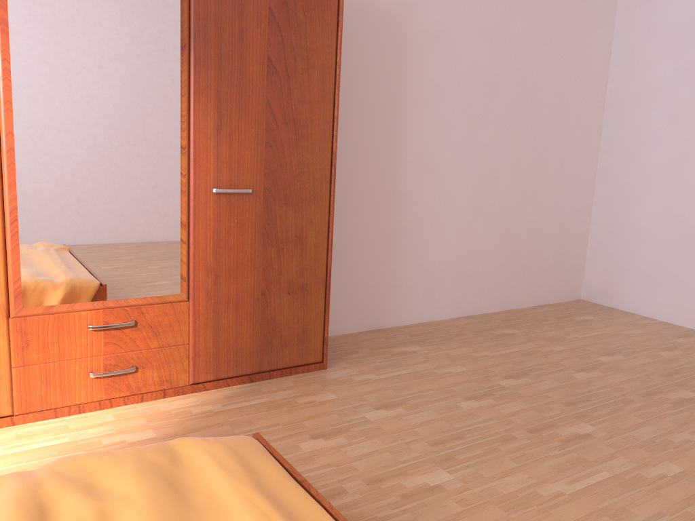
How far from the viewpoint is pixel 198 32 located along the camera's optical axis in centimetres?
242

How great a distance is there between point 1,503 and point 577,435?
2.08 meters

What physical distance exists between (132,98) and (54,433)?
131cm

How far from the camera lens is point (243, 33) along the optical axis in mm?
2521

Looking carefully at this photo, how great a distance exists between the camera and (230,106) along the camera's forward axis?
2.55 meters

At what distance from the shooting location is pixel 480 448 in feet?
7.60

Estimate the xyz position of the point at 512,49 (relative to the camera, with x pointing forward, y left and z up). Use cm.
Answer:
(400, -109, 141)

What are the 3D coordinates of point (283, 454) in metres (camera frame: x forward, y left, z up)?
(2.19, 0.23, -0.71)

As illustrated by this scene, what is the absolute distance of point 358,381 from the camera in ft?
9.60

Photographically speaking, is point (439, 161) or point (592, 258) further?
point (592, 258)

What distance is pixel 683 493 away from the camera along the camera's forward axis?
2071mm

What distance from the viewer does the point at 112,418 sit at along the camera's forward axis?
2410 millimetres

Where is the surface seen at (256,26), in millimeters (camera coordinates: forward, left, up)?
(2546, 383, 989)

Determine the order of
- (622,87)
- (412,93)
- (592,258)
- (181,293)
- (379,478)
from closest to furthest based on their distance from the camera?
1. (379,478)
2. (181,293)
3. (412,93)
4. (622,87)
5. (592,258)

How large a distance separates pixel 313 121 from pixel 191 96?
574mm

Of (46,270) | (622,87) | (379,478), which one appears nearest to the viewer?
(379,478)

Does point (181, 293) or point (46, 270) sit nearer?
point (46, 270)

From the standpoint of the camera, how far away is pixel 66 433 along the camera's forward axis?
2.27 m

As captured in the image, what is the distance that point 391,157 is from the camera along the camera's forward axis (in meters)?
3.62

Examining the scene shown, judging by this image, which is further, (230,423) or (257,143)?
(257,143)

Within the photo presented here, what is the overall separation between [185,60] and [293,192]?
732 mm

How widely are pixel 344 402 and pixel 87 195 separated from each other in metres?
1.37

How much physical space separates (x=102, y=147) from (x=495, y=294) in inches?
116
